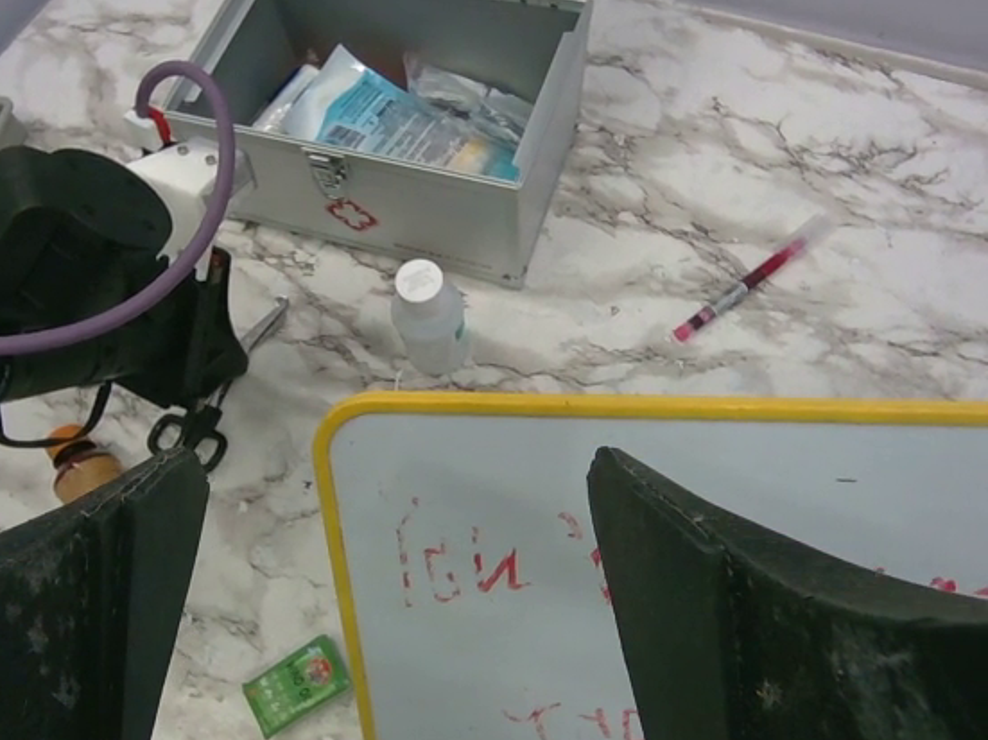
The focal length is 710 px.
The width across the white bottle at [427, 314] works out to 0.044 m.
The camera sees the red pen at [818, 226] at a depth of 0.498 m.
When the scissors at [192, 430] and the white bottle at [427, 314] are compared by camera distance, the farther is the scissors.
